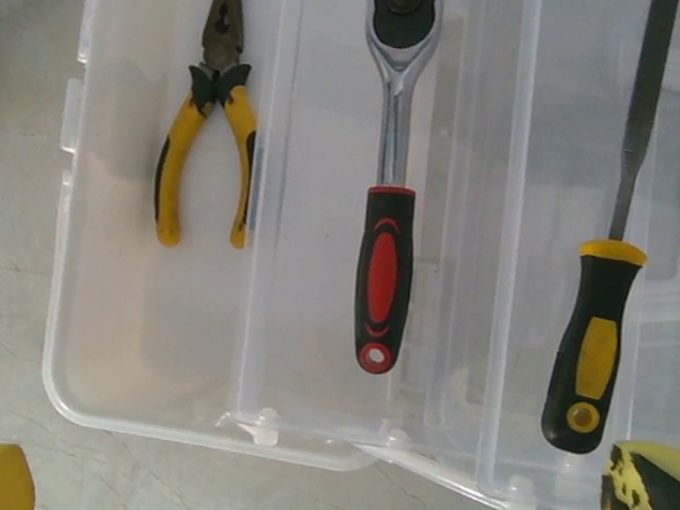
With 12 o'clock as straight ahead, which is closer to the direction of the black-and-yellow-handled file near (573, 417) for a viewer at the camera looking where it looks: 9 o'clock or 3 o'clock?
3 o'clock
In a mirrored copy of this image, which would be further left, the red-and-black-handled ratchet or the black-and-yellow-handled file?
the black-and-yellow-handled file
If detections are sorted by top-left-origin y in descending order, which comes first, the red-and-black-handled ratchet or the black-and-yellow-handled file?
the black-and-yellow-handled file
